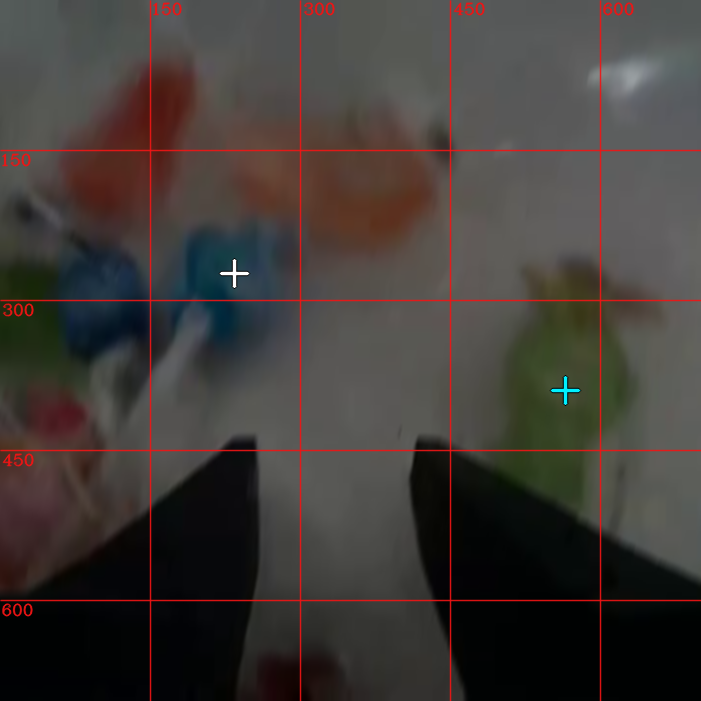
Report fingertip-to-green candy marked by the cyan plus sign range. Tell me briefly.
Around 0.049 meters, I'd say.

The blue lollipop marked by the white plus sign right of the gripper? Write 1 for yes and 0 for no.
0

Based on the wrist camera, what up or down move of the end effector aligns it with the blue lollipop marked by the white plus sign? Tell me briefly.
0.025 meters up in the wrist view.

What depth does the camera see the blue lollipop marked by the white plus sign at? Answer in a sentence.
It's 0.130 meters away.

